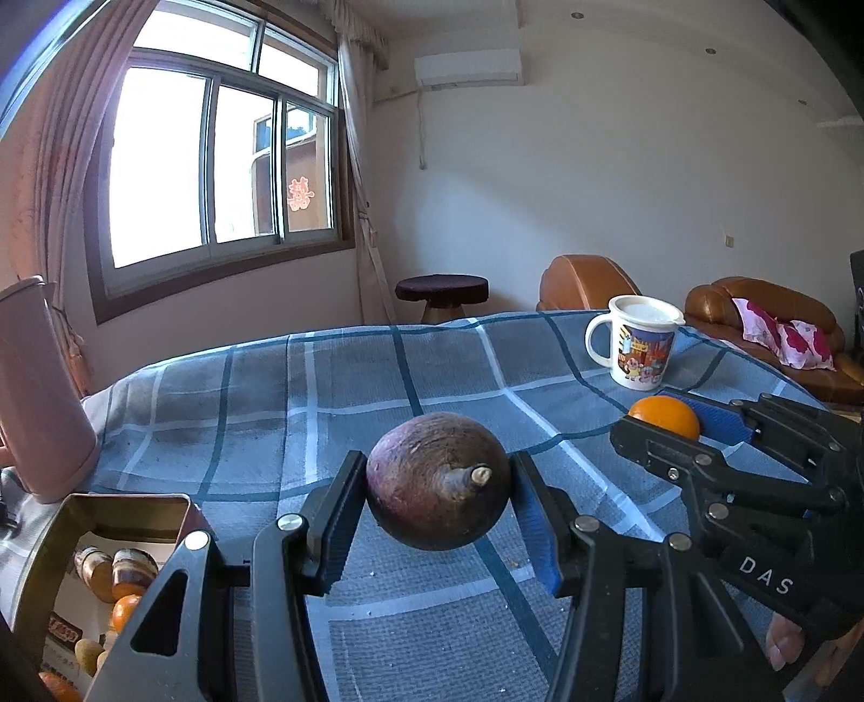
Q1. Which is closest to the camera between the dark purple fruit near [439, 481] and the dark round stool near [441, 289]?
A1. dark purple fruit

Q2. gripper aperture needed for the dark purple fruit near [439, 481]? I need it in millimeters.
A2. 48

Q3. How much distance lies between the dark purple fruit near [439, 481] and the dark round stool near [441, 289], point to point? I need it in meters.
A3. 1.997

